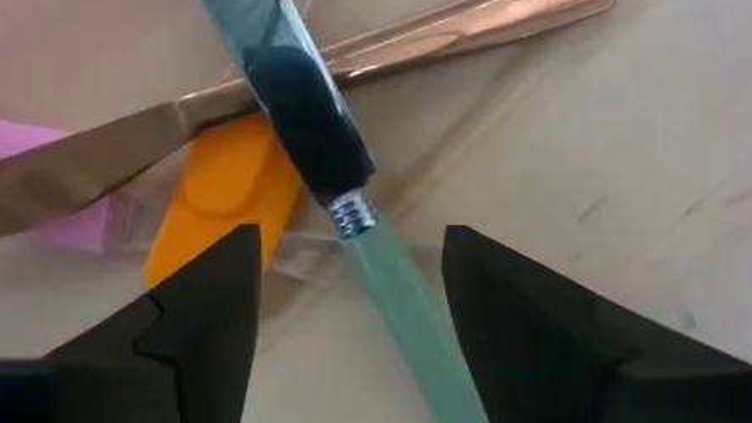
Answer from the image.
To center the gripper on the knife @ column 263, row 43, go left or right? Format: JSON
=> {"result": "left"}
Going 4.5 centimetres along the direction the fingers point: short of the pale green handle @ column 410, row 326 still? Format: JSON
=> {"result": false}
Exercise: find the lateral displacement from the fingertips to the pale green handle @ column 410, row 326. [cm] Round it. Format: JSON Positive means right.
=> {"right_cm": 2}
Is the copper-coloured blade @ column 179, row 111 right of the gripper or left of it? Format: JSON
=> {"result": "left"}
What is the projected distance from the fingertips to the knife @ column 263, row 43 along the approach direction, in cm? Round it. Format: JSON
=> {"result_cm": 3}
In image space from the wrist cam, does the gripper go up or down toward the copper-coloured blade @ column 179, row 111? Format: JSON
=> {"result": "up"}
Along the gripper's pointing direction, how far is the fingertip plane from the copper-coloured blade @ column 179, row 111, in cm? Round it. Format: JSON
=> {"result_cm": 4}
